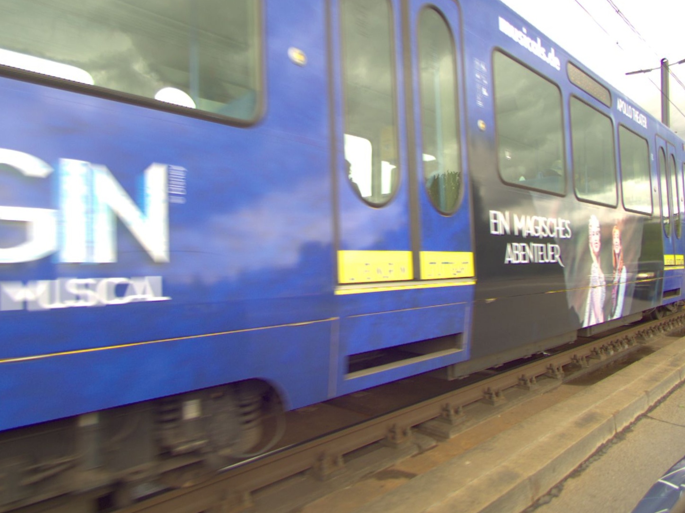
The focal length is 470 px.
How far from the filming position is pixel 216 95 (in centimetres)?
194

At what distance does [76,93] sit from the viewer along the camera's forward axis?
1.60m

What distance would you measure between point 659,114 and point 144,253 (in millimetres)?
8685

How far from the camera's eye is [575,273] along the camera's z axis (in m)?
4.95

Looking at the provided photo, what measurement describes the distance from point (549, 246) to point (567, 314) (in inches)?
32.3

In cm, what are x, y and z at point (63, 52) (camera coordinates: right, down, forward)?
(-95, -67, 149)

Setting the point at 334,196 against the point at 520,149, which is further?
the point at 520,149

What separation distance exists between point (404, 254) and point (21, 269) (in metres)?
2.06

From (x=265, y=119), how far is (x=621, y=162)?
18.7ft

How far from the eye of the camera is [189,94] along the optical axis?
73.6 inches

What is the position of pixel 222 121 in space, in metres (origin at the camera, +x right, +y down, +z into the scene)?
(-0.54, -0.58, 2.05)

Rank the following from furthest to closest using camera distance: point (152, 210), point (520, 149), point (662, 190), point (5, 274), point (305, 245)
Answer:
point (520, 149) > point (662, 190) > point (305, 245) > point (152, 210) > point (5, 274)

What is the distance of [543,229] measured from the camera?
4500 millimetres

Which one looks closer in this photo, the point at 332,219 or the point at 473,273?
the point at 332,219

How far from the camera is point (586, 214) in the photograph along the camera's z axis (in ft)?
17.3

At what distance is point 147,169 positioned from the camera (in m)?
1.79

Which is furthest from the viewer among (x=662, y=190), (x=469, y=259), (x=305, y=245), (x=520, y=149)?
(x=520, y=149)

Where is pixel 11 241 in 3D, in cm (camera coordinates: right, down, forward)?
(-108, -5, 143)

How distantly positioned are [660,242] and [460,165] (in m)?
5.66

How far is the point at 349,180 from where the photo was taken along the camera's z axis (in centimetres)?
257

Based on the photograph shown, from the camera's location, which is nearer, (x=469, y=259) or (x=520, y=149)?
(x=469, y=259)

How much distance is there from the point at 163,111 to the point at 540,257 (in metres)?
3.53

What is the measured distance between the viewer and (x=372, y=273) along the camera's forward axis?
277cm
